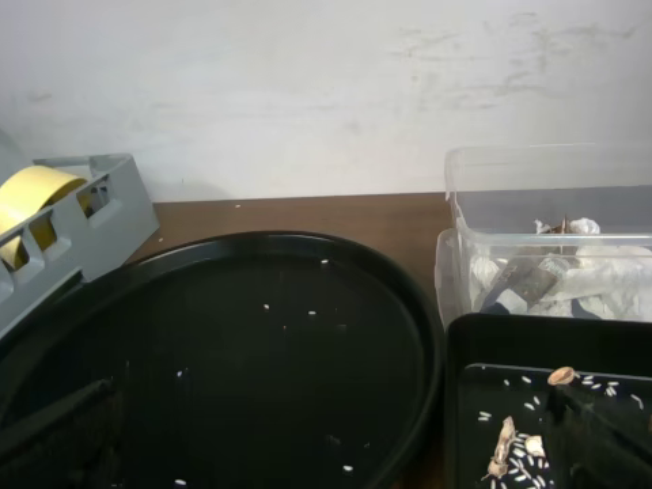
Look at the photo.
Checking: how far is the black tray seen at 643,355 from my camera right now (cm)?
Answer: 29.2 cm
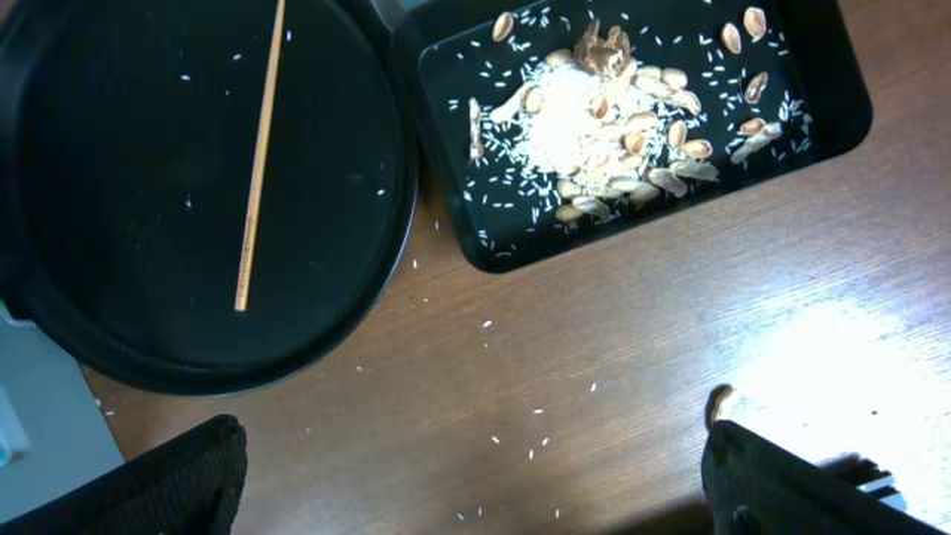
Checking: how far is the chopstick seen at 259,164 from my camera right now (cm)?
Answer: 37.7 cm
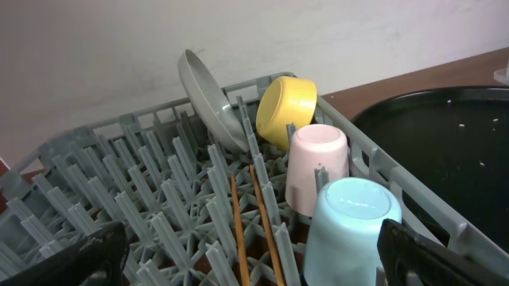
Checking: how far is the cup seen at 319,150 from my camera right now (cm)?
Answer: 25.3 cm
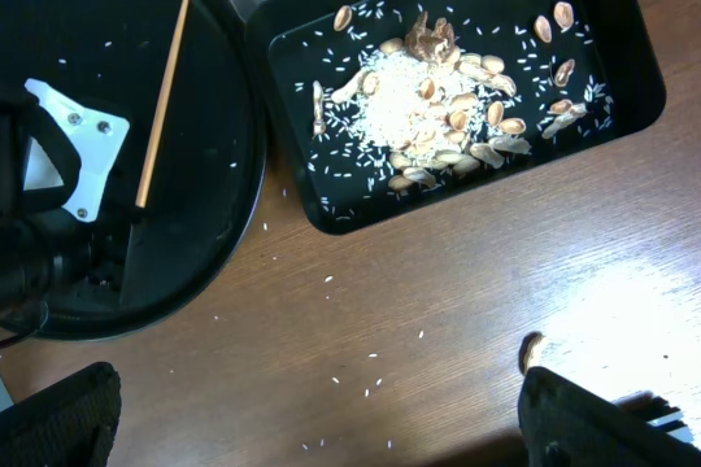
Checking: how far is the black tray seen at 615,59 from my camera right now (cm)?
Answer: 31.9 cm
